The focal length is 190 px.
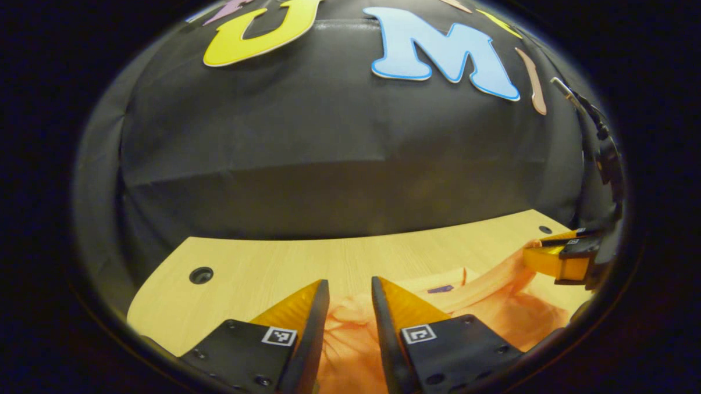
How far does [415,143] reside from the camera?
0.331 metres

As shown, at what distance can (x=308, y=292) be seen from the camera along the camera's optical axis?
0.351ft

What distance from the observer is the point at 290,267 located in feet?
0.930

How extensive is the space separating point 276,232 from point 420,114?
1.341ft

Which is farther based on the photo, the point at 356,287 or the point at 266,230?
the point at 266,230

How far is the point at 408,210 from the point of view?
1.244 ft

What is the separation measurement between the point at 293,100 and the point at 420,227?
40.3cm

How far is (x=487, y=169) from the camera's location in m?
0.361

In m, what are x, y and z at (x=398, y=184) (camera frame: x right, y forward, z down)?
(0.094, 0.357, -0.028)

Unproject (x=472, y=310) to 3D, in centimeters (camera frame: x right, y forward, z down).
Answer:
(15.9, 15.7, 16.5)

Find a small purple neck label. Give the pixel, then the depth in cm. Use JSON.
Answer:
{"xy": [440, 289], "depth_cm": 21.2}

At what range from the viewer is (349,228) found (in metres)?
0.382

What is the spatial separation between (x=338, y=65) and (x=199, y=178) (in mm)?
403

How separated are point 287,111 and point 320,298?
0.336m

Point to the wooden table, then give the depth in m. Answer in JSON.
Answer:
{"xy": [267, 264], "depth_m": 0.285}

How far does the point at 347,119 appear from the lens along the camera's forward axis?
311 mm

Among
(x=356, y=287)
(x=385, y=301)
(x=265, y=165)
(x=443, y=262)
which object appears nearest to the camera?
(x=385, y=301)

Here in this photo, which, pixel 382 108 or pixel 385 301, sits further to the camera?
pixel 382 108

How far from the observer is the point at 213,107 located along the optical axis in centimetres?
27.3

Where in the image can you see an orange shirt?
(500,310)

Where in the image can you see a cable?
(597, 121)
